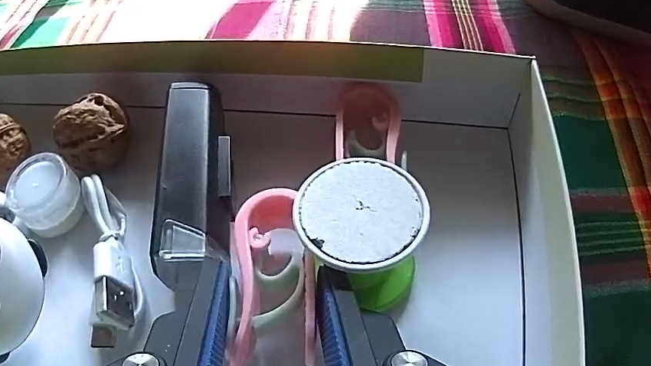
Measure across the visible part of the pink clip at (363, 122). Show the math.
Actual size: about 2.1 cm
Opposite edges: (336, 121), (400, 125)
Size in the image = sqrt((400 - 336)^2 + (125 - 121)^2) = 64 px
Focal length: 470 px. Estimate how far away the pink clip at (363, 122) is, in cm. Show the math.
Distance = focal length * actual size / size in the image = 470 * 2.1 / 64 = 15.4 cm
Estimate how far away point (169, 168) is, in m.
0.136
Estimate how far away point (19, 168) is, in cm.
15.9
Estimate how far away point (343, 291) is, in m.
0.103
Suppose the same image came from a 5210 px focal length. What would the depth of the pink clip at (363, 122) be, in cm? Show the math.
Distance = focal length * actual size / size in the image = 5210 * 2.1 / 64 = 171.0 cm
